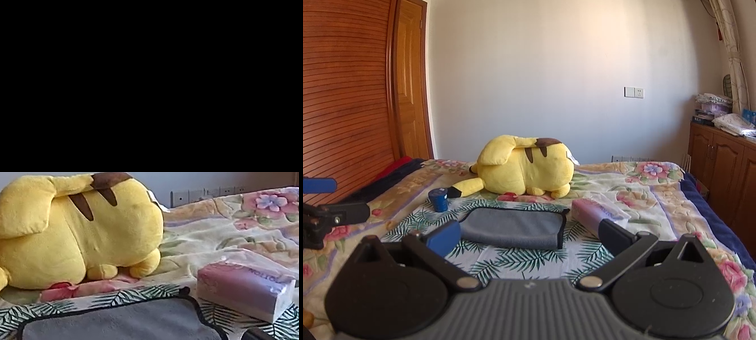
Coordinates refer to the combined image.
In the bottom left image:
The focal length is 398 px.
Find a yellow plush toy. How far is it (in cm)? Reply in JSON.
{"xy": [68, 239], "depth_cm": 78.8}
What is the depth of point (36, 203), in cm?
75.6
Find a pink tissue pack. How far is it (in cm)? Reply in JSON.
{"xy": [244, 290], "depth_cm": 61.4}
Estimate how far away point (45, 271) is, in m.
0.768
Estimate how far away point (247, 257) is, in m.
0.654
